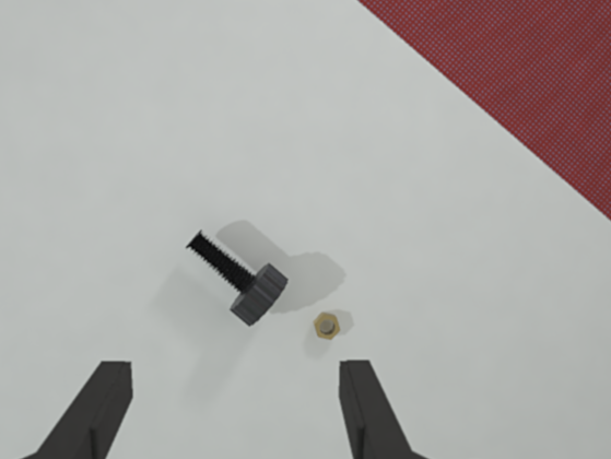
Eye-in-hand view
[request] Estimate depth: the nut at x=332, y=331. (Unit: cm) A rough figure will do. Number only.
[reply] 46
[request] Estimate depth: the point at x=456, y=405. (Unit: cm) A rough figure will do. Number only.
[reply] 48
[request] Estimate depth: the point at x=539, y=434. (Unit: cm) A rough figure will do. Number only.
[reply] 49
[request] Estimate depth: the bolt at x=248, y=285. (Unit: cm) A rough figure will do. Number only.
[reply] 42
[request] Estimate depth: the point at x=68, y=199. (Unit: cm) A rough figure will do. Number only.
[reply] 43
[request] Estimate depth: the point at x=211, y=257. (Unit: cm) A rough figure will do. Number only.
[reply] 42
